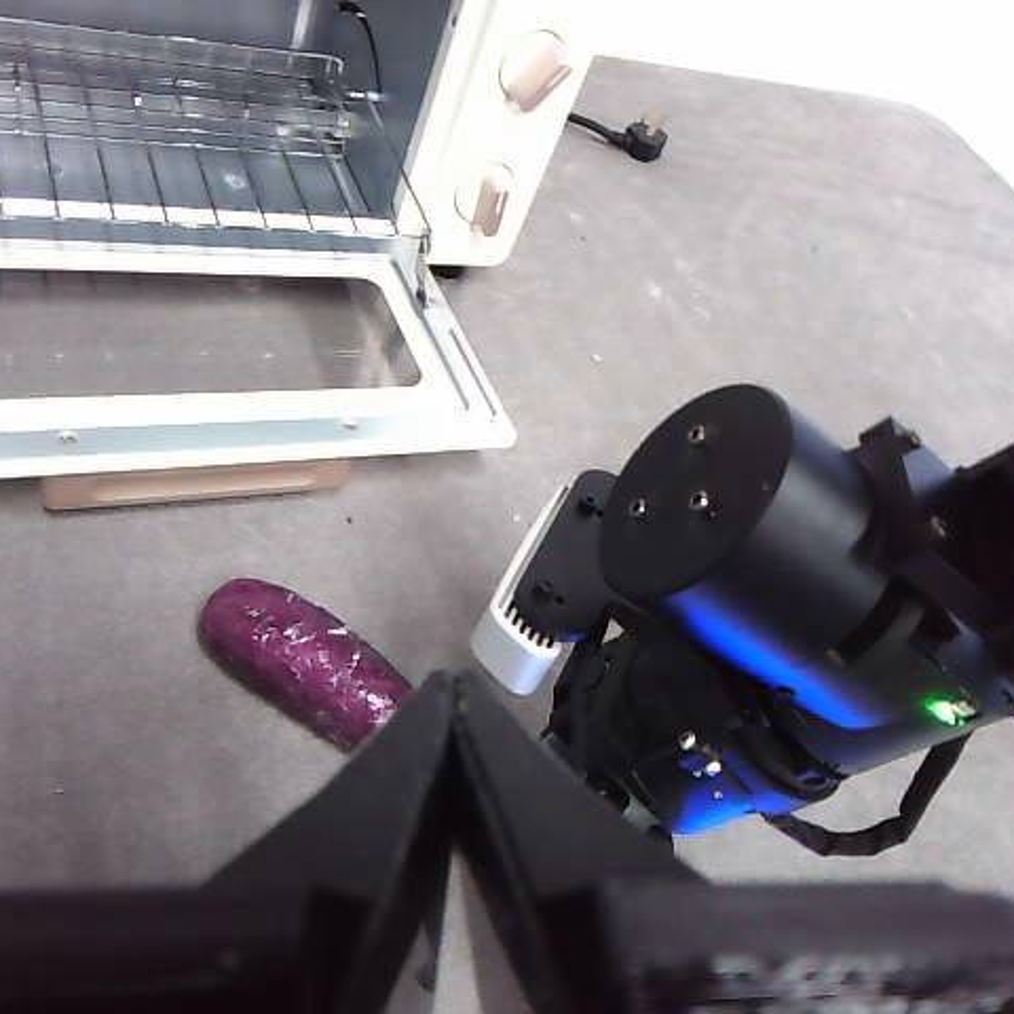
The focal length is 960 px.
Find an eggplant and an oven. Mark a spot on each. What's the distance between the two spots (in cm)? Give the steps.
Eggplant: at (298, 662), depth ≈ 38.2 cm
Oven: at (478, 87), depth ≈ 48.4 cm
Difference across the image ≈ 28.3 cm
Depth difference = 48.4 - 38.2 = 10.2 cm
Straight-line distance = √(difference across the image² + depth difference²) = √(28.3² + 10.2²) = 30.1 cm
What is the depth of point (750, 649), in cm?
23.7
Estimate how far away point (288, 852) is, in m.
0.08
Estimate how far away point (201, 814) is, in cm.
36.0
